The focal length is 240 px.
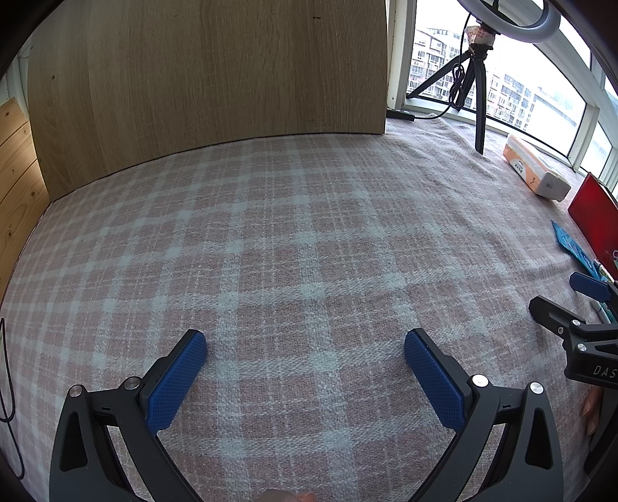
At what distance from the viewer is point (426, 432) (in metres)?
0.08

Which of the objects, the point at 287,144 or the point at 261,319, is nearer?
the point at 261,319

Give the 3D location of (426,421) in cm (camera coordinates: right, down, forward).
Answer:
(5.9, 7.9, 8.6)

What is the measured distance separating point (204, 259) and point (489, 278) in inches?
7.84

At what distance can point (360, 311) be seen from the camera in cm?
12.4

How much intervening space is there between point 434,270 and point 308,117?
0.712 ft

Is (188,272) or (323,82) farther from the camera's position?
(323,82)

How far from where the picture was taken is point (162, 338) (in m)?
0.11

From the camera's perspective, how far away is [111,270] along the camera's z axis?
140mm

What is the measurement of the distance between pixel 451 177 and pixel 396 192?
0.293 ft

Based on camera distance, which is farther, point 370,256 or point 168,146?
point 168,146

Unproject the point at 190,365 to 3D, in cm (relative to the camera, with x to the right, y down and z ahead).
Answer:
(-5.1, 4.6, 8.9)

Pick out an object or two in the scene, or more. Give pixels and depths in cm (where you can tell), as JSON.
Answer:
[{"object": "wooden panel", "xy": [12, 178]}, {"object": "black cable", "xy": [11, 386]}, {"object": "pink plaid cloth", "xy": [290, 231], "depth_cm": 15.9}, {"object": "wooden board", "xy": [208, 85], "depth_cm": 19.7}]

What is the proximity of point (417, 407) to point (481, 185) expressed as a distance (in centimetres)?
24.3

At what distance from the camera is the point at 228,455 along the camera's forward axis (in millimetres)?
78

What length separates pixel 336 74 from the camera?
8.16 inches

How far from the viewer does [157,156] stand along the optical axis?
0.24m

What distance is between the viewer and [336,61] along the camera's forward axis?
196 mm
